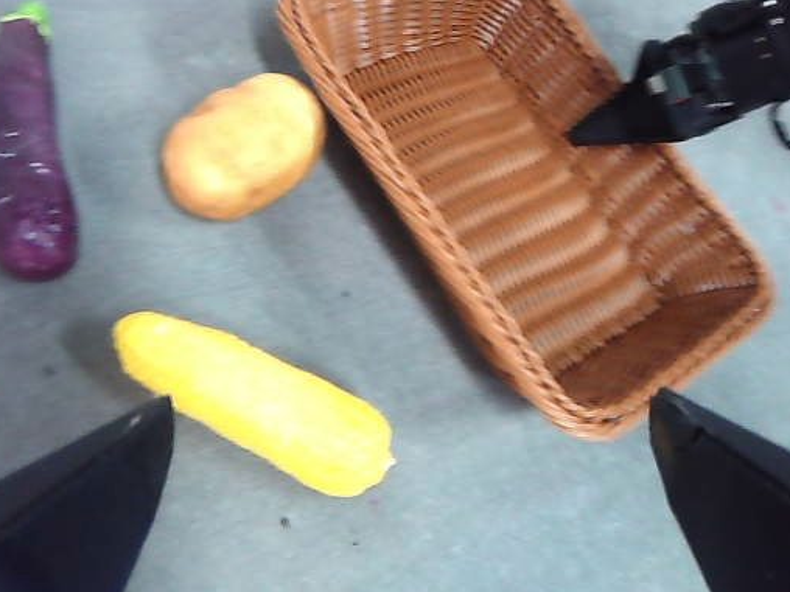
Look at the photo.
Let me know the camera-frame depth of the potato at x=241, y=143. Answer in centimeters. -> 34.7 cm.
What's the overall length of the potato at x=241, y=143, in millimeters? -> 94 mm.
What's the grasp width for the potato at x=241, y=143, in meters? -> 0.062 m.
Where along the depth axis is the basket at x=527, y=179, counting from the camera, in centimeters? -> 47.3 cm.
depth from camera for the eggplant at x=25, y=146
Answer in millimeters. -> 325 mm.
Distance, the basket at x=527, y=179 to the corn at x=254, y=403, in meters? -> 0.251 m.
